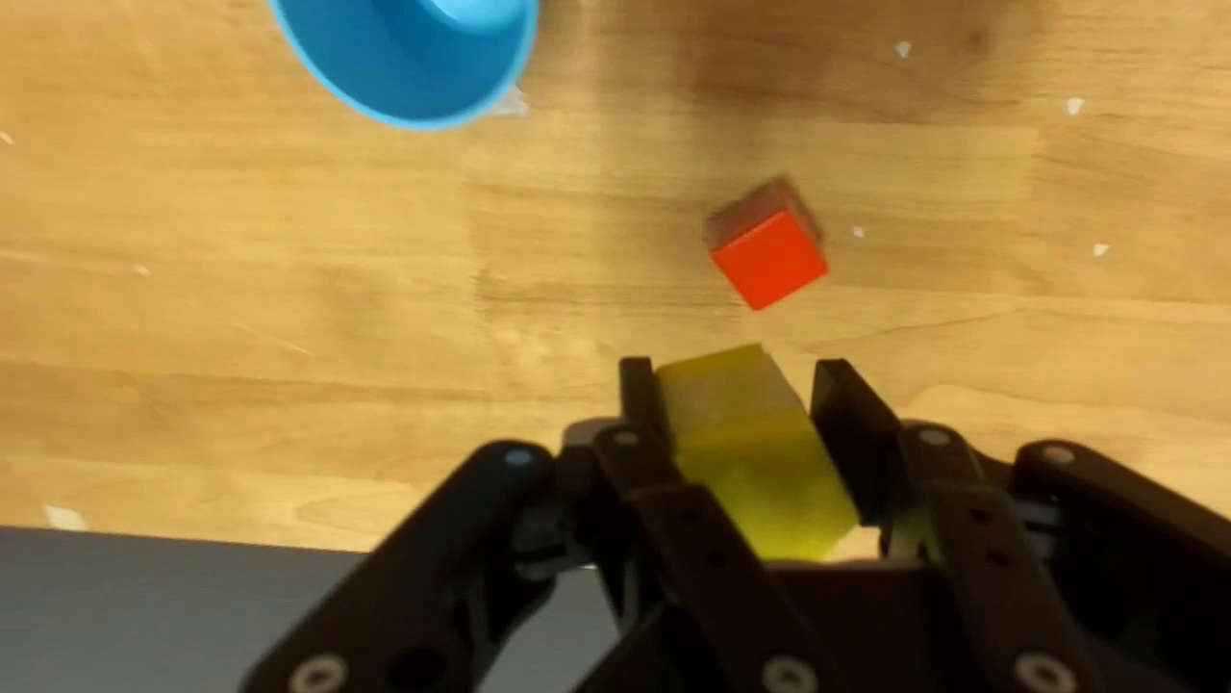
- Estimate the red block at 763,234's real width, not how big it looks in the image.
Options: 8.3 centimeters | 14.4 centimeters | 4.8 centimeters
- 4.8 centimeters
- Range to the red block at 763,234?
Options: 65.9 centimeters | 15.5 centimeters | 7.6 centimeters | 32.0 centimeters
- 32.0 centimeters
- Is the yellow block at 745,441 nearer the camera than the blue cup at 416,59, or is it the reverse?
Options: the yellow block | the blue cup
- the yellow block
